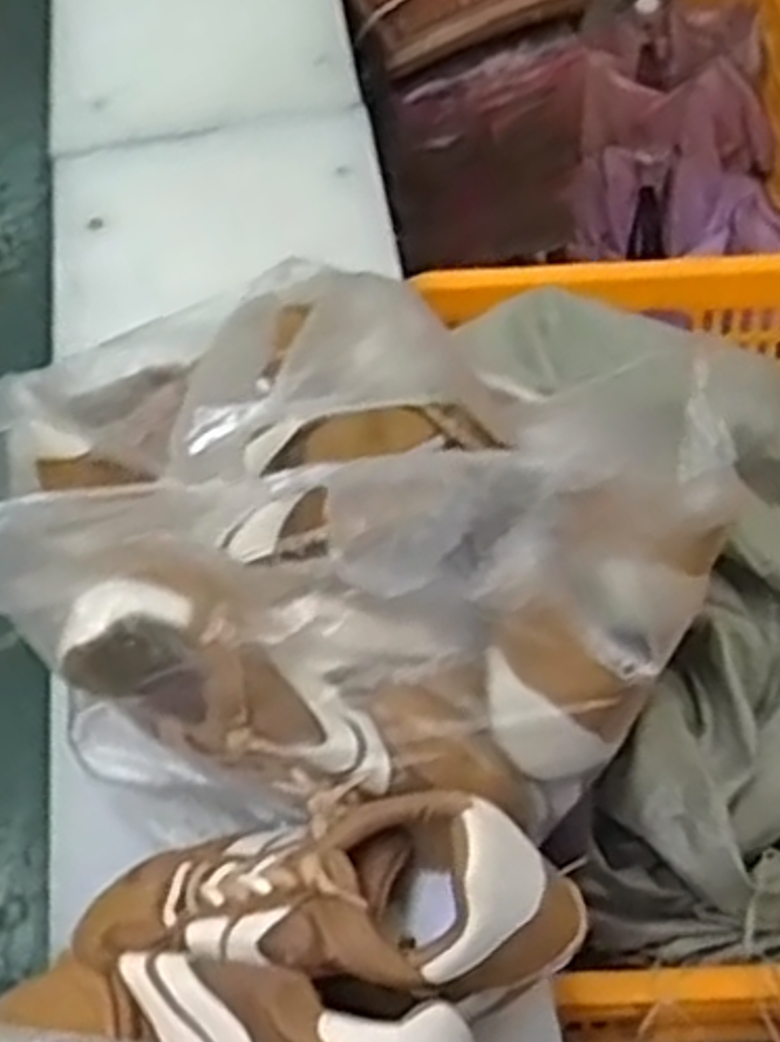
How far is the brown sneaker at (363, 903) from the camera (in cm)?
55.7
